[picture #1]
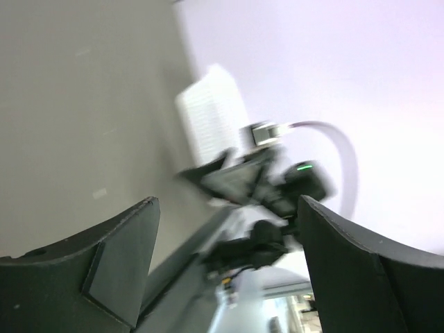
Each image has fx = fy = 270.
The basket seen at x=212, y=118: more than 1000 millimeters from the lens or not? nope
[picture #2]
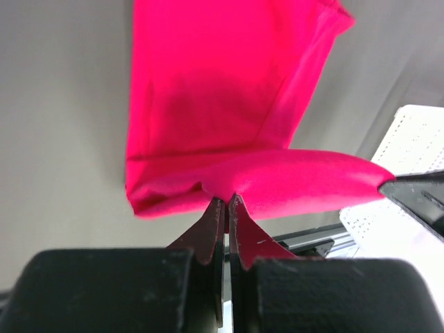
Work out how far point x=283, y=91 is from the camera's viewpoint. 303 millimeters
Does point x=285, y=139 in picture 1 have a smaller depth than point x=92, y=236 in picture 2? nope
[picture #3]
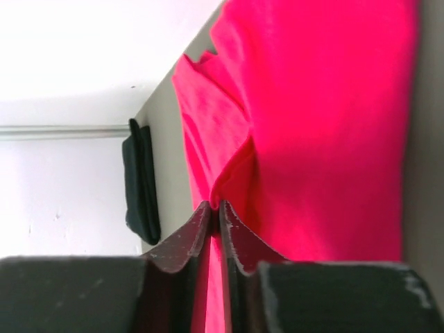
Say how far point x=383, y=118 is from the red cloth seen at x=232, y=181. 81 millimeters
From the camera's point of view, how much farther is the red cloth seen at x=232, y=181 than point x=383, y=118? 47 millimeters
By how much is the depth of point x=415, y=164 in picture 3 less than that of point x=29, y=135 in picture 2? 108 millimeters
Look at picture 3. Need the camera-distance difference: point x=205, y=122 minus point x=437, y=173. 132 millimeters
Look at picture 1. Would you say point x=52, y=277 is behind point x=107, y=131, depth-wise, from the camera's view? nope
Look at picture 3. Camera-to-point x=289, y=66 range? 141 millimeters
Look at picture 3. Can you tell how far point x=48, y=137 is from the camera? 678 millimeters
